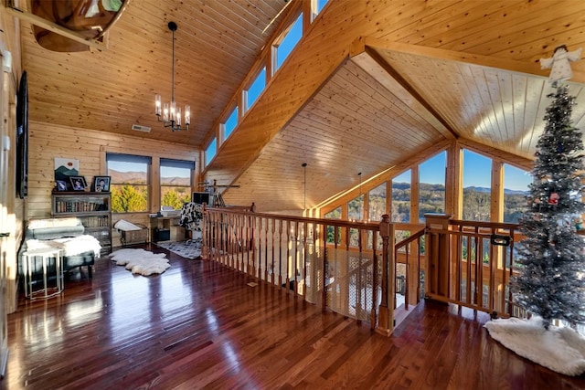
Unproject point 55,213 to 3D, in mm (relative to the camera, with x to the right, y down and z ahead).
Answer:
(-4264, 329, 4590)

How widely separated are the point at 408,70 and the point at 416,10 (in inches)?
33.7

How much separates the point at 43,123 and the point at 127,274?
3459mm

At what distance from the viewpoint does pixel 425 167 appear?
7.14m

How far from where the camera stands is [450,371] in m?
1.76

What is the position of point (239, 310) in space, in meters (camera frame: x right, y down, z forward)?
(-0.53, 1.16, 2.58)

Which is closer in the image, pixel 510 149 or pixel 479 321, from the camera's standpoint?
pixel 479 321

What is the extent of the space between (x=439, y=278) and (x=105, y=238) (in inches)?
223

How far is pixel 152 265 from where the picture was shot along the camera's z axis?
3988mm

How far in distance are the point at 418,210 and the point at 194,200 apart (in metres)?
6.08

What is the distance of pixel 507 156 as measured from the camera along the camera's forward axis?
5902mm

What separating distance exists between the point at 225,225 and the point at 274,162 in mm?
2013

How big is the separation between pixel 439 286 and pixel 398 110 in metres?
3.17

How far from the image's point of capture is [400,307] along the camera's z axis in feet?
9.06

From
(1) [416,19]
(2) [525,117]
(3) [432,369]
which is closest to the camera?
(3) [432,369]

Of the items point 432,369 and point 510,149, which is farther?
point 510,149

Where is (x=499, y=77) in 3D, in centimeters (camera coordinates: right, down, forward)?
(200, -114, 246)

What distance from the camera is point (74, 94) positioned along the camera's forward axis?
4.53m

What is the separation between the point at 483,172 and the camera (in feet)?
20.6

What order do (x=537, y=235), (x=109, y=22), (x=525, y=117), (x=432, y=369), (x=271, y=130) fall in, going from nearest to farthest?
(x=109, y=22)
(x=432, y=369)
(x=537, y=235)
(x=525, y=117)
(x=271, y=130)

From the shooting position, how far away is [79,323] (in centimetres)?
232

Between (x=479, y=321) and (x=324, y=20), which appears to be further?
(x=324, y=20)

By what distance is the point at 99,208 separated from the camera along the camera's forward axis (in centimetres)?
502
